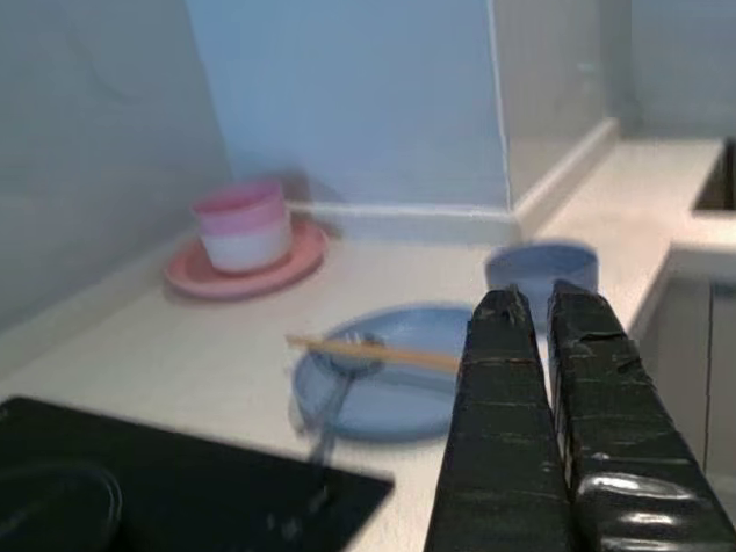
- breadth of the bowl located at (243, 216) (centimetres): 10.0
